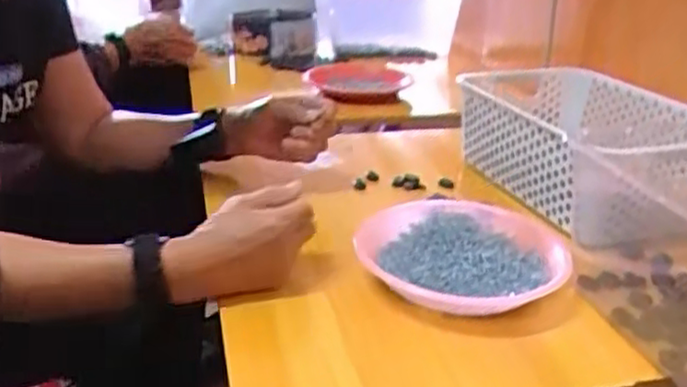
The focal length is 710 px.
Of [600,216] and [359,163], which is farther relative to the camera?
[359,163]

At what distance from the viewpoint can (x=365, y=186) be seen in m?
0.875

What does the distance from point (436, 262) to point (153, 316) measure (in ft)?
0.891

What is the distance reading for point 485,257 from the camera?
2.185 feet

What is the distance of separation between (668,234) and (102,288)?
547mm

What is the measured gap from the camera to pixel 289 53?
5.170ft

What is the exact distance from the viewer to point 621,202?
2.283ft

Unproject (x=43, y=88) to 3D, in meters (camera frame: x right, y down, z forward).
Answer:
(-0.359, -0.125, 0.847)

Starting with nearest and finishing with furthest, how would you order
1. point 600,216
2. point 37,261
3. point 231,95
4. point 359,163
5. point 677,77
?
1. point 37,261
2. point 600,216
3. point 359,163
4. point 677,77
5. point 231,95

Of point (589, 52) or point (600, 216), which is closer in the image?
point (600, 216)

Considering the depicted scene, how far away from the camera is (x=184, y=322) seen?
692 mm

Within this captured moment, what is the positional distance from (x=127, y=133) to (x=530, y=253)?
543 millimetres

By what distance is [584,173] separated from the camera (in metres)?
0.710

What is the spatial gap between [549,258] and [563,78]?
1.290 ft

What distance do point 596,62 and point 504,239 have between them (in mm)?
548

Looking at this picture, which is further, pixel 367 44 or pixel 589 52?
pixel 367 44

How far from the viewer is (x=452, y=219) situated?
71.9 centimetres

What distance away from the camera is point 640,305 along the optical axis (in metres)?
0.627

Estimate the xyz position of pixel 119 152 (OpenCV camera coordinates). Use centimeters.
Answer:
(-30.6, -5.6, 96.6)

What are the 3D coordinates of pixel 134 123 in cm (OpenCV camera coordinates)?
(-26.9, -9.0, 91.4)

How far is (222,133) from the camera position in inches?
31.79

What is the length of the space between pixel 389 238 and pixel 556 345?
7.60 inches

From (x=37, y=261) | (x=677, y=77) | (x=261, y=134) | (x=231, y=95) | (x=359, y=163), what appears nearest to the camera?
(x=37, y=261)
